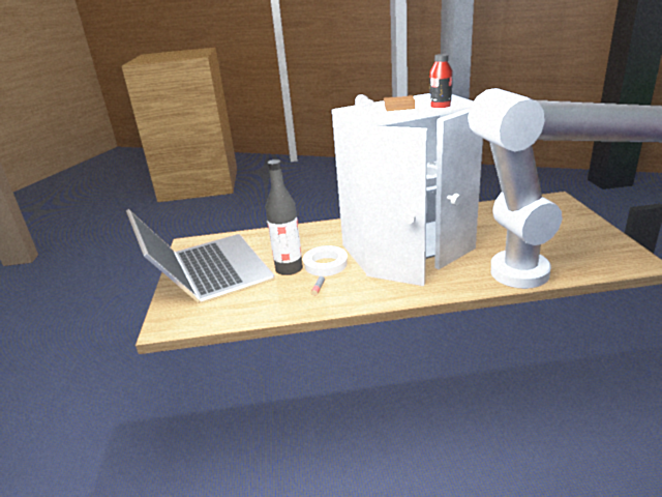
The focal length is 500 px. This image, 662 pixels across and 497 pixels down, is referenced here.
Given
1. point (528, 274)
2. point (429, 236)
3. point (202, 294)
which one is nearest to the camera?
point (528, 274)

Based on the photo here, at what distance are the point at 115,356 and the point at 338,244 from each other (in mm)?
1211

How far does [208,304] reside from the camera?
1239mm

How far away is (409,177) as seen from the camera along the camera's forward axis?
43.81 inches

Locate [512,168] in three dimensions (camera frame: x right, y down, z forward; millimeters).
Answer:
(383, -169, 1063)

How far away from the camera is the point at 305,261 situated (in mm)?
1341

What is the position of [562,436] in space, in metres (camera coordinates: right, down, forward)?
(0.722, 0.587, 1.572)

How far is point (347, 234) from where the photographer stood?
4.571 feet

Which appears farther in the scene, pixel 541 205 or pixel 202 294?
pixel 202 294

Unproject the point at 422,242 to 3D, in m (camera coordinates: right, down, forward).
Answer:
(0.214, -0.013, 1.175)

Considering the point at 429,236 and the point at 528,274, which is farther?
the point at 429,236

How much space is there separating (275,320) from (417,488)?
713 mm

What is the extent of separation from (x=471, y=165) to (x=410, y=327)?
102.7 cm

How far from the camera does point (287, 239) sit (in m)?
1.28

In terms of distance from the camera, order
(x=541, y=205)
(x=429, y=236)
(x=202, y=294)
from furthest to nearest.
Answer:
1. (x=429, y=236)
2. (x=202, y=294)
3. (x=541, y=205)

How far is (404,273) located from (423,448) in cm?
66.4

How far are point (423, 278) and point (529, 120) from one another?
42.9 centimetres

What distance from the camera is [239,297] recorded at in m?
1.26

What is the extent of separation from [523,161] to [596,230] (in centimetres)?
51.2

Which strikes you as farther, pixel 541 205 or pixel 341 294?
pixel 341 294

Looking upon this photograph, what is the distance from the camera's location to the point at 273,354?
202.6cm

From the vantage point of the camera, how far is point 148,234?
1328 mm

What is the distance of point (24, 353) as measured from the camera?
2164 millimetres
